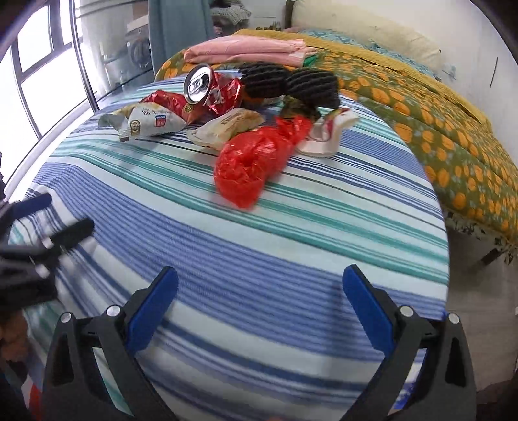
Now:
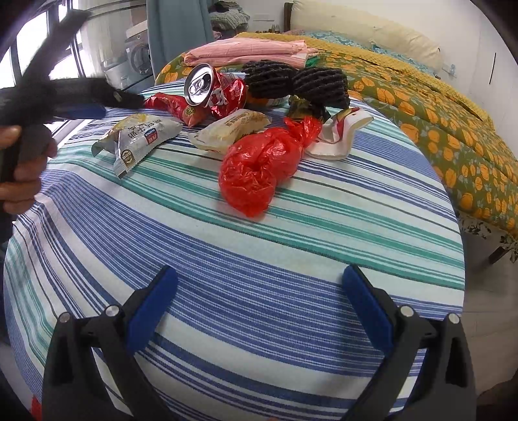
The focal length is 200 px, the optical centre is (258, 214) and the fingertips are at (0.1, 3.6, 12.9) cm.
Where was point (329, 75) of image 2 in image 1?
[320, 77]
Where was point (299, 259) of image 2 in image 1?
[284, 246]
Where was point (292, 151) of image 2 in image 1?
[281, 149]
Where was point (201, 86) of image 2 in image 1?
[200, 86]
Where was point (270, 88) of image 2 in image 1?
[265, 88]
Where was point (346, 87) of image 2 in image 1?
[339, 88]
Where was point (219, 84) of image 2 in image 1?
[217, 83]
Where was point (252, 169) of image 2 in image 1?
[244, 165]
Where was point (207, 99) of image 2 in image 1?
[205, 98]
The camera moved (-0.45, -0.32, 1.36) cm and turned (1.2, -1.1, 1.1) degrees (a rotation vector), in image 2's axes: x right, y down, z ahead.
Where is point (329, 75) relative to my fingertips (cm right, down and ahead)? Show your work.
Match in image 1: (320, 77)
Lens distortion: too large to triangulate
Estimated depth ≈ 15.6 cm
Right of the camera ≈ 7.2 cm
Down from the camera ≈ -14.0 cm
From the fingertips = (right, down, depth) - fingertips = (7.2, -14.0, 15.6) - (0.1, 3.6, 12.9) = (7.1, -17.6, 2.7) cm
Would closing now pinch that exact spot? no
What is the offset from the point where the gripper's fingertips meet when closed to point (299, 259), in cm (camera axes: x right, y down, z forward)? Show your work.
Match in image 1: (284, 246)
Lens distortion: too large to triangulate
Estimated depth ≈ 11.9 cm
Right of the camera = (x - centre x) × depth / focal length = (299 - 258) × 11.9 / 200 = 2.4 cm
Down from the camera = (y - centre y) × depth / focal length = (259 - 214) × 11.9 / 200 = 2.7 cm
From the fingertips = (right, down, depth) - fingertips = (2.4, 2.7, 11.9) - (0.1, 3.6, 12.9) = (2.3, -0.9, -1.0) cm
Would closing now pinch that exact spot? maybe
